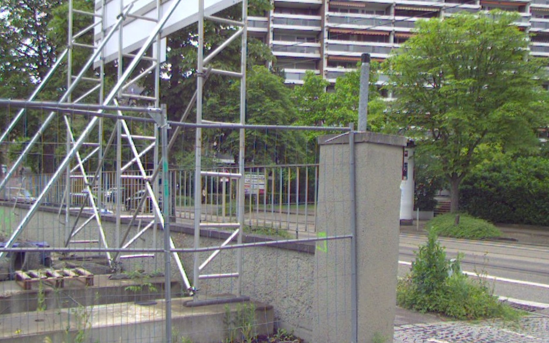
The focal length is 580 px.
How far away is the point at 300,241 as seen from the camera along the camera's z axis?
554 centimetres

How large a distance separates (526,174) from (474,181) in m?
2.92

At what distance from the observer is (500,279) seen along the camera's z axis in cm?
1160

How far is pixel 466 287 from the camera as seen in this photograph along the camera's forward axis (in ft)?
27.6

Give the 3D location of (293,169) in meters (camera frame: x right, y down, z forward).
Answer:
(0.18, -0.02, 6.01)

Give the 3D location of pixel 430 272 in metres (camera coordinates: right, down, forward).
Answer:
(2.23, 1.42, 8.55)

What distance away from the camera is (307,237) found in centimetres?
561

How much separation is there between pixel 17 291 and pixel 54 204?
6.38 metres

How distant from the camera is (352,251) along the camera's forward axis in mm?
4941

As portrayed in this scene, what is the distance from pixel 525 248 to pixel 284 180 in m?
13.7

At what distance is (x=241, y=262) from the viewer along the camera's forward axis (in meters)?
6.44

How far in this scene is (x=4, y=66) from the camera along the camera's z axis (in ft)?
88.0

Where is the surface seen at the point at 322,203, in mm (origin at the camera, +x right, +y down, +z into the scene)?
(419, 279, 5291)

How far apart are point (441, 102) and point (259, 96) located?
1610cm

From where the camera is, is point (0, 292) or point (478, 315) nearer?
point (0, 292)

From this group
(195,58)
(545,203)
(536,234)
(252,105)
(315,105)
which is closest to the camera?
(195,58)

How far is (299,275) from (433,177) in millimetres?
31353

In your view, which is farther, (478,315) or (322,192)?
(478,315)

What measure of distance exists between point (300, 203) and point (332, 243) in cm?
75

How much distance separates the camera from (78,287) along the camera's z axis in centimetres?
649

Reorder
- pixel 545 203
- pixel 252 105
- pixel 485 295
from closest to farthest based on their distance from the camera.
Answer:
pixel 485 295 < pixel 545 203 < pixel 252 105

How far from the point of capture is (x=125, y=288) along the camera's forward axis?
688 centimetres

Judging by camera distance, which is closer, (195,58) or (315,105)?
(195,58)
